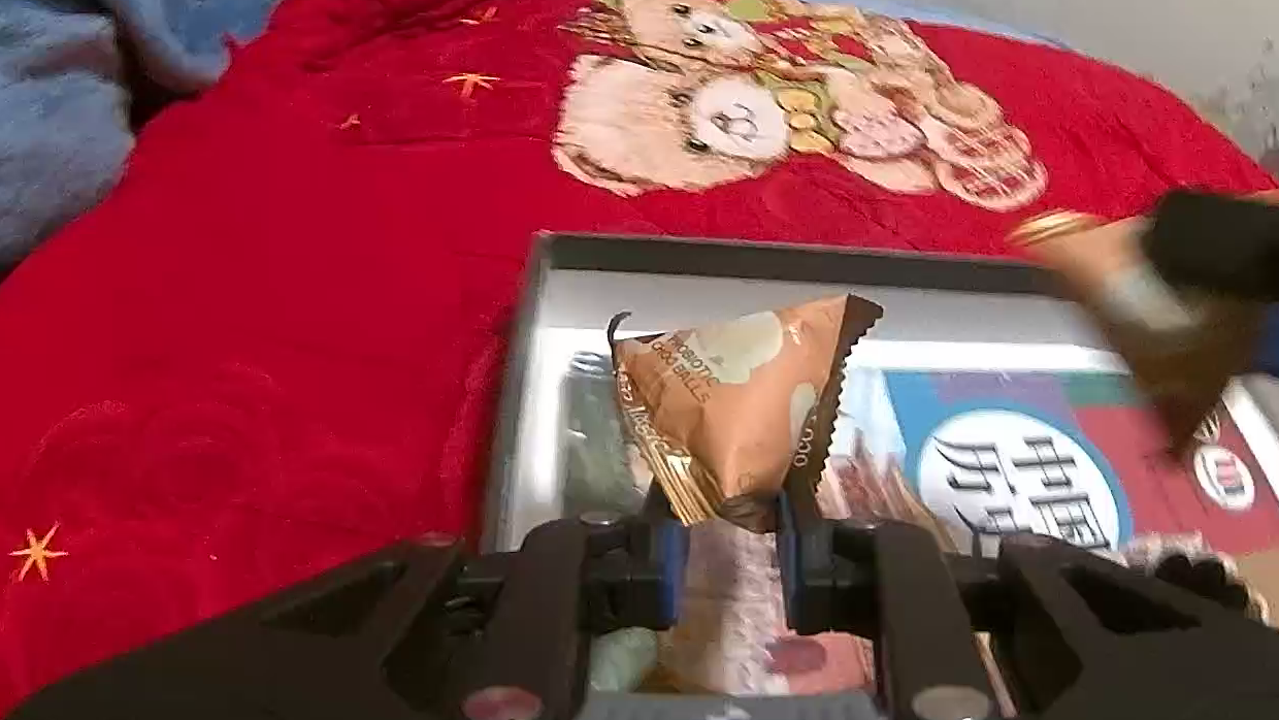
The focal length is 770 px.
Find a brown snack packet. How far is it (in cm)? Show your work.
Position in the image: (725, 410)
Edges: (744, 316), (763, 531)
Size in pixels = √((763 - 744)² + (531 - 316)²) = 216 px
True size ≈ 4.1 cm
Distance from the camera = focal length · true size / size in pixels = 770 · 4.1 / 216 = 14.6 cm
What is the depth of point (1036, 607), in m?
0.078
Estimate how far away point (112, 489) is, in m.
0.163
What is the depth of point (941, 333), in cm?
27.6
